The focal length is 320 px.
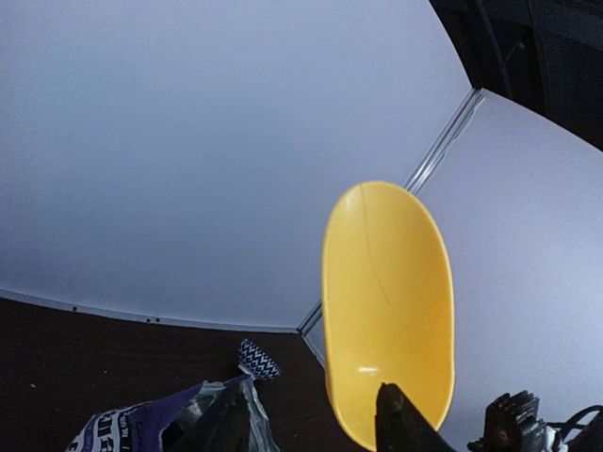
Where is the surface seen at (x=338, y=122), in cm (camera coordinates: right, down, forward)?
(6.2, -24.3, 65.0)

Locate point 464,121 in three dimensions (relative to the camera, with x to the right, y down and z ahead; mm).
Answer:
(468, -347, 835)

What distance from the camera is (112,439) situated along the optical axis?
0.176 metres

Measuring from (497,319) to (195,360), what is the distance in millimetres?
703

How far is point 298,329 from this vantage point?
1007 mm

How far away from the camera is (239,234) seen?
671 mm

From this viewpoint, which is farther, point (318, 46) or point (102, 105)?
point (318, 46)

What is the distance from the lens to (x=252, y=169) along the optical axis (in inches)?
23.65

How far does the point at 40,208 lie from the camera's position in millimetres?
395

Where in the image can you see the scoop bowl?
(386, 301)

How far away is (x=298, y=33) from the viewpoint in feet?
1.593

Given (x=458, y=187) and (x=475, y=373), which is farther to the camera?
(x=458, y=187)

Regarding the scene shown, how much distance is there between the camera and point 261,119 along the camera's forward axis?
1.806ft

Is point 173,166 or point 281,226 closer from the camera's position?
point 173,166

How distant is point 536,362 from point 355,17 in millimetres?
842

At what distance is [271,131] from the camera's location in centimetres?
57.5

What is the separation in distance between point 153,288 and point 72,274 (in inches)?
7.08

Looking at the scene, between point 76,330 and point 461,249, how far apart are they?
0.895 meters
